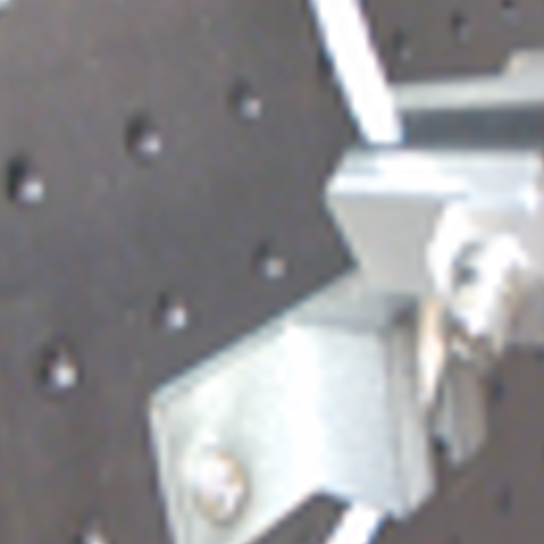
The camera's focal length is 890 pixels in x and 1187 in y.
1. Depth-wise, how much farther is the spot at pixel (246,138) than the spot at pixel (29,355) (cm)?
Close to 2.9 cm.
